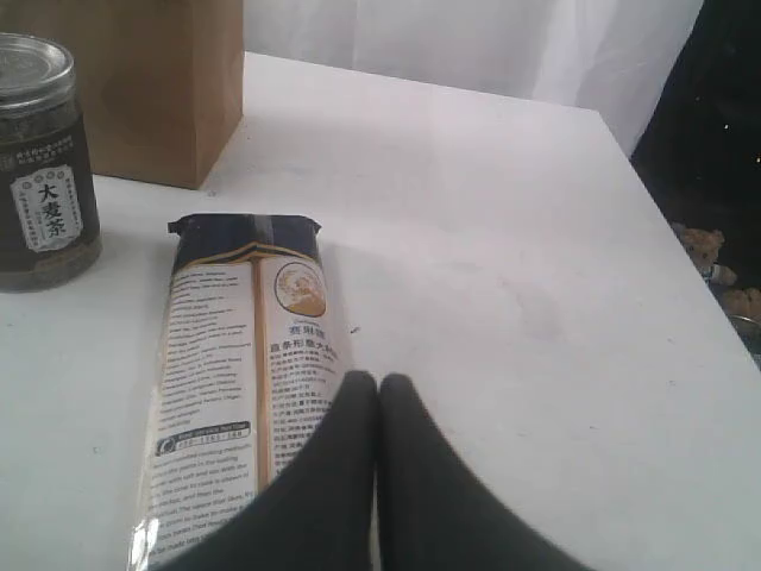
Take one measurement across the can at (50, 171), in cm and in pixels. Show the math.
Physical span ≈ 13.5 cm
Edges: (50, 42), (50, 287)
Apparent span = 287 − 42 = 245 px
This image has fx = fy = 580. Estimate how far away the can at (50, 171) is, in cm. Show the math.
Depth = focal length × physical span ÷ apparent span = 580 × 13.5 ÷ 245 = 32.0 cm
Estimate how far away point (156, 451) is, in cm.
25.6
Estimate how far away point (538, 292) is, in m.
0.413
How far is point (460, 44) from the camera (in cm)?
75.9
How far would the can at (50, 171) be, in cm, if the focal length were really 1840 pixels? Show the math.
Depth = focal length × physical span ÷ apparent span = 1840 × 13.5 ÷ 245 = 101.4 cm
